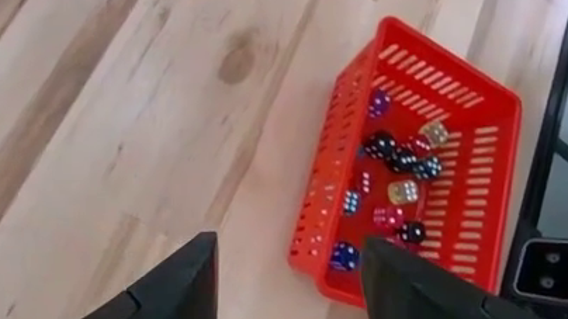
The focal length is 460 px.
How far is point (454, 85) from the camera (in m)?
0.279
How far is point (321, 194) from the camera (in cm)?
24.5
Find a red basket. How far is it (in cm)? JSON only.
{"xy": [495, 134], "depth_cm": 28.4}
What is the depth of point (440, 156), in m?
0.312
